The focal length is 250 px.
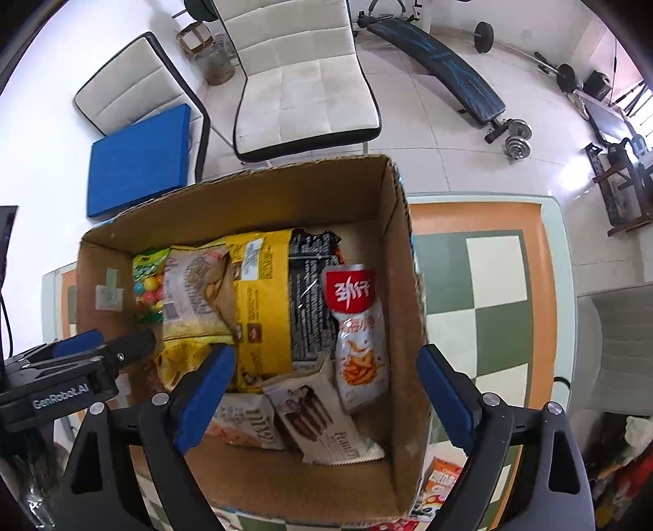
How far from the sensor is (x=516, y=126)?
0.788 m

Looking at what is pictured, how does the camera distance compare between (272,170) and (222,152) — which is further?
(222,152)

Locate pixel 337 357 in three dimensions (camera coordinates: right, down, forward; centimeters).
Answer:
(0.8, 6.4, 18.9)

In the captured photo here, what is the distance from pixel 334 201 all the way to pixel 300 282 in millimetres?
68

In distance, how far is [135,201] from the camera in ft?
1.853

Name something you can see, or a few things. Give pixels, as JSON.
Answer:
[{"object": "snack packet", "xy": [443, 482]}, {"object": "weight bench", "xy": [440, 69]}, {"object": "open cardboard box", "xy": [400, 253]}]

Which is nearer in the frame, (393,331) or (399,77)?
(393,331)

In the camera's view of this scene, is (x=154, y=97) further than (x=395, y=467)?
Yes

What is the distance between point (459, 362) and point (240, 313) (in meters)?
0.210

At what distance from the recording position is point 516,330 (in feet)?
0.676

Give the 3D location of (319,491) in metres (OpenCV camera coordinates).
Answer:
(-0.006, 0.172, 0.145)

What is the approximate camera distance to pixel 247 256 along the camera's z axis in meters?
0.207

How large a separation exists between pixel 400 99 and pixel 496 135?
49.8cm

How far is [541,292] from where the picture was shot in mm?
204

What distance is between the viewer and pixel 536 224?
0.212 m

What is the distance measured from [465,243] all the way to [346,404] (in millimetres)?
187

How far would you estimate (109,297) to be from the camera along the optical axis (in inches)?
8.56

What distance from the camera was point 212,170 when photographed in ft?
3.353
